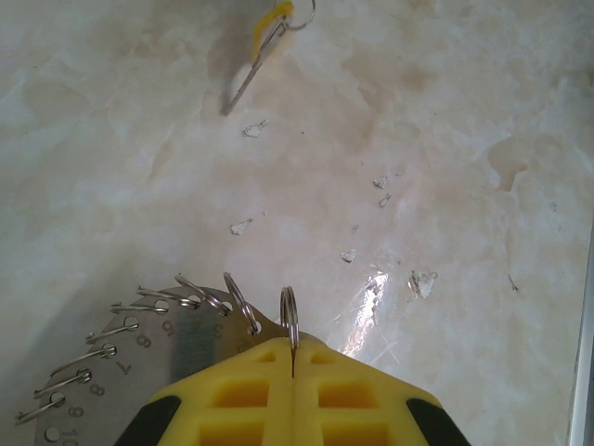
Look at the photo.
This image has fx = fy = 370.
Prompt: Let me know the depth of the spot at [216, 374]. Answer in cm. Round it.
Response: 7 centimeters

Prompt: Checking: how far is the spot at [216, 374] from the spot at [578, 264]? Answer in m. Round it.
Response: 0.25 meters

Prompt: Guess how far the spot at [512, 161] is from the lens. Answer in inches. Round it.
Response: 9 inches

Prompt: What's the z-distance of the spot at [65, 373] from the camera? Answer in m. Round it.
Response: 0.13 meters

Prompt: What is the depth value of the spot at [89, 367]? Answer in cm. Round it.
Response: 13 centimeters

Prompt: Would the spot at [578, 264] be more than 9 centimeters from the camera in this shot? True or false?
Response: true

